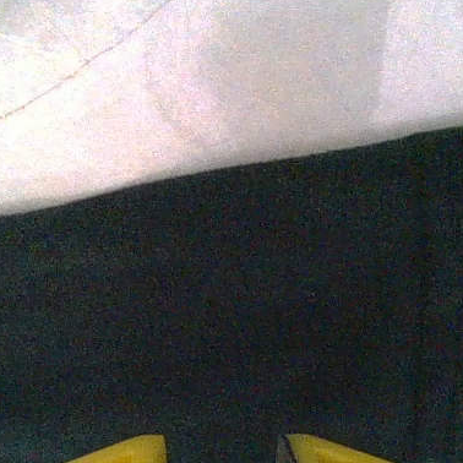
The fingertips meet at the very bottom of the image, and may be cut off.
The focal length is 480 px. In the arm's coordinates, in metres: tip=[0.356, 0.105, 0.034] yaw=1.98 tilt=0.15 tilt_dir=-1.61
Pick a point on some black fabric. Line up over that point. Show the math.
Black fabric: pixel (369, 298)
Where the gripper would land: (230, 411)
Error right in the picture ≈ 0.028 m
Error up in the picture ≈ 0.028 m
Picture right, in the arm's axes = (cos(yaw), sin(yaw)) = (cos(1.98), sin(1.98)) = (-0.398, 0.917)
Picture up, in the arm's axes = (-sin(yaw), cos(yaw)) = (-0.917, -0.398)
Move = error right × picture right + error up × picture up = 0.028 × (-0.398, 0.917) + 0.028 × (-0.917, -0.398) = (-0.037, 0.015) m
Target = tip + move = (0.356, 0.105) + (-0.037, 0.015) = (0.319, 0.120) m
Length of the move = √((-0.037)² + 0.015²) = 0.040 m
Already lined up (within 0.02 m)? 0.040 ≥ 0.02, so no
